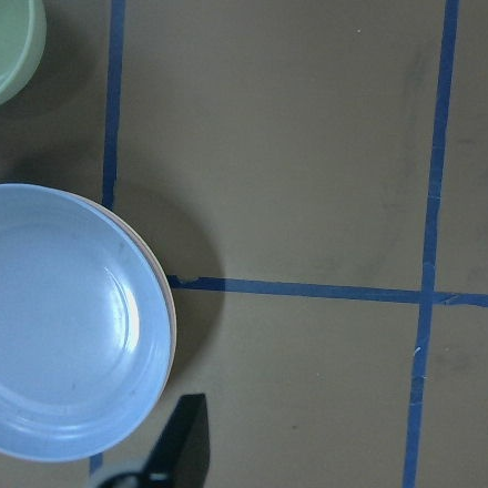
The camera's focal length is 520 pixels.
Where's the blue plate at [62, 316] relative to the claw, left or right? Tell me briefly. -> Left.
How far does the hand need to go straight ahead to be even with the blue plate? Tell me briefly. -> Something like 226 millimeters.
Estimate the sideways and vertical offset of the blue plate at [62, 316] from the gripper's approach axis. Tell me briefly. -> It's 200 millimeters to the left and 39 millimeters down.
